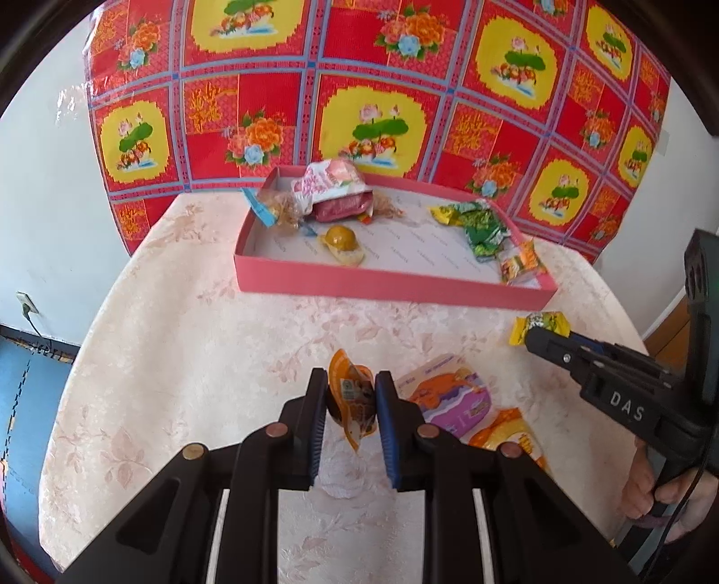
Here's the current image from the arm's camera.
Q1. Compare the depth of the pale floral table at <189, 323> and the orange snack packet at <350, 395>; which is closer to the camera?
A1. The nearer one is the orange snack packet.

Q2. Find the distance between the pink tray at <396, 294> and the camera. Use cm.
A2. It's 19.7 cm away.

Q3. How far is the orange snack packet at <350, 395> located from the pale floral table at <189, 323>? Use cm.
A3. ~12.4 cm

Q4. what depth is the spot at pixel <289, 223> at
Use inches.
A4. Its depth is about 8.7 in.

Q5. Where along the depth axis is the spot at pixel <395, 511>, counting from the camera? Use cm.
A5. Looks like 10.9 cm.

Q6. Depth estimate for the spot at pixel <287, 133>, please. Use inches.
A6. Around 9.7 in.

